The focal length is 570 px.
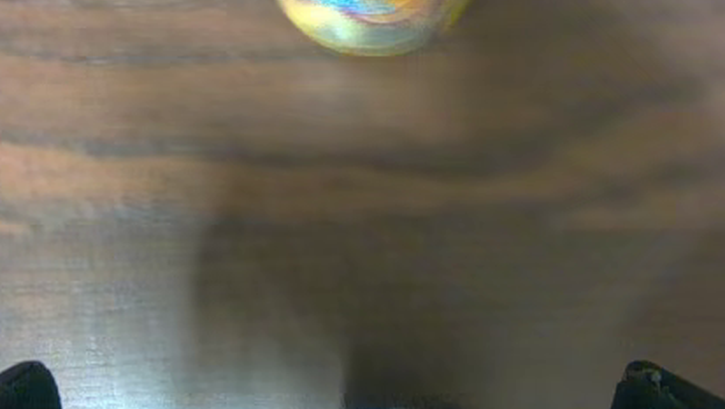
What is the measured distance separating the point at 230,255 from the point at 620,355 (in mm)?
108

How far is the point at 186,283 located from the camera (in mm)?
148

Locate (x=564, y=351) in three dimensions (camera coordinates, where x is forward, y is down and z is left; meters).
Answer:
(0.155, 0.039, -0.054)

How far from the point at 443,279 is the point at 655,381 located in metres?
0.072

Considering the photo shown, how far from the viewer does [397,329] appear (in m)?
0.152

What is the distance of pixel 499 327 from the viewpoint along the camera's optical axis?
6.09 inches

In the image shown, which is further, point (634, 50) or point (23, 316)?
point (634, 50)

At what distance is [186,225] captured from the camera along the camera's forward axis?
0.493 feet

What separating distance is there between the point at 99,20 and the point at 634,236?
0.162 m

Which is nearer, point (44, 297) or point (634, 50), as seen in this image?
point (44, 297)

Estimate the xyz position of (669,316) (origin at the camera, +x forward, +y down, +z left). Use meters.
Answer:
(0.160, 0.031, -0.084)

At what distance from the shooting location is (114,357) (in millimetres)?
144

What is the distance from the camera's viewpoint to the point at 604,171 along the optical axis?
16.4cm

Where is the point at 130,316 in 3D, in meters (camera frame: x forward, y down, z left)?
(0.146, 0.029, 0.061)

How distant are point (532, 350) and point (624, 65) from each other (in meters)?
0.086

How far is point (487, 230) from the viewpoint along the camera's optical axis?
0.158 metres

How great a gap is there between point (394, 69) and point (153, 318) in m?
0.094

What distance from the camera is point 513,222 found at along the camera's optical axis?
159 millimetres

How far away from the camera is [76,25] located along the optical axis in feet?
0.509

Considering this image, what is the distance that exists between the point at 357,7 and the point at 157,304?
0.090 m

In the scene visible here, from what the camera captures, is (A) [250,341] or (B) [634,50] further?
(B) [634,50]
